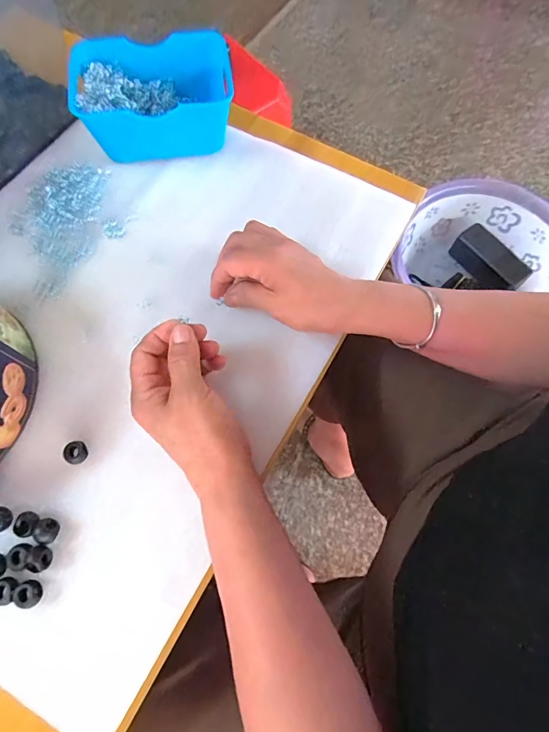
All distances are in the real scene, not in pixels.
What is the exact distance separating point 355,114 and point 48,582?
4.334ft

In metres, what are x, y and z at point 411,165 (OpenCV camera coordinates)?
(0.379, -0.554, 1.155)

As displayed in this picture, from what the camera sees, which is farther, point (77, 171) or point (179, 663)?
point (77, 171)

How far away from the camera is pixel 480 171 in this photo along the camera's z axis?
114.8 cm

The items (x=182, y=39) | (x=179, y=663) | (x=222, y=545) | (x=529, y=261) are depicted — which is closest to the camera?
(x=222, y=545)

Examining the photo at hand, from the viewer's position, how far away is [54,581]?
0.301 m

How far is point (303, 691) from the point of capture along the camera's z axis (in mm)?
247

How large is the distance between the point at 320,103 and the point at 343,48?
9.02 inches

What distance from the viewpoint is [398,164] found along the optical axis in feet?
3.776

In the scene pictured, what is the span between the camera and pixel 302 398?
372mm

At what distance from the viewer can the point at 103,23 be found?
169.3 centimetres

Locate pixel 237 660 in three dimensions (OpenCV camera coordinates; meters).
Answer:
(-0.023, 0.182, 0.257)

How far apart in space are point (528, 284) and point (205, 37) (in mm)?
629

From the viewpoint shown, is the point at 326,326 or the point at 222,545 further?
the point at 326,326

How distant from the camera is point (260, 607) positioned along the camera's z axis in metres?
0.258

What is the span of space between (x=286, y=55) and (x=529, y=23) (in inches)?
31.83

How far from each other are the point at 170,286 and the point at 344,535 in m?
0.612

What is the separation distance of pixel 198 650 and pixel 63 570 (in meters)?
0.134

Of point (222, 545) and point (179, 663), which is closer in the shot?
point (222, 545)

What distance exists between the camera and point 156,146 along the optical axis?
421mm

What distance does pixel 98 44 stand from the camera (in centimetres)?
40.8

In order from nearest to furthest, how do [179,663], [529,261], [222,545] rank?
[222,545], [179,663], [529,261]

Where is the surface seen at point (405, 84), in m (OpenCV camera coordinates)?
(0.378, -0.814, 1.208)
